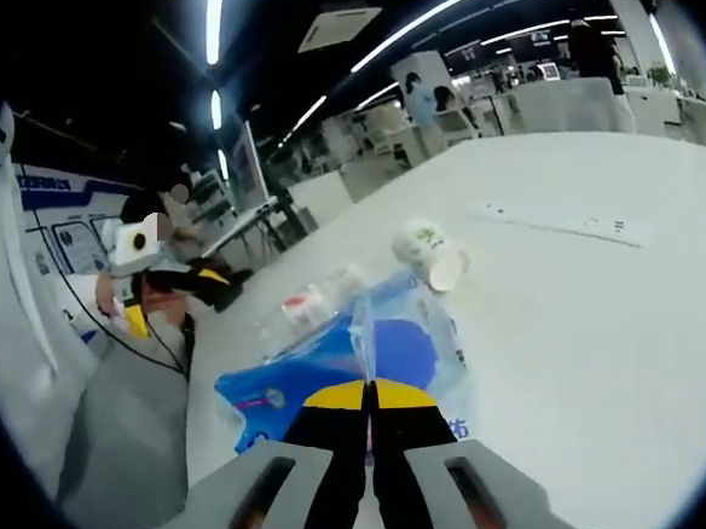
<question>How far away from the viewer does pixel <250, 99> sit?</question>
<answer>About 3527 mm.</answer>
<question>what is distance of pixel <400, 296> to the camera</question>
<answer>I'd estimate 289 mm.</answer>
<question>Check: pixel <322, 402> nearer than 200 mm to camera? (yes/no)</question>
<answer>Yes</answer>
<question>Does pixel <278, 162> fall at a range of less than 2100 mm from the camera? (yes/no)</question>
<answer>No</answer>
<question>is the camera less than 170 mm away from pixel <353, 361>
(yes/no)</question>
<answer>Yes</answer>
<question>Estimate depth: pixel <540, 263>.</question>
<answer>It's roughly 230 mm from the lens.</answer>
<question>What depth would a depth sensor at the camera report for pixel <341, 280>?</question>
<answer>Approximately 337 mm.</answer>
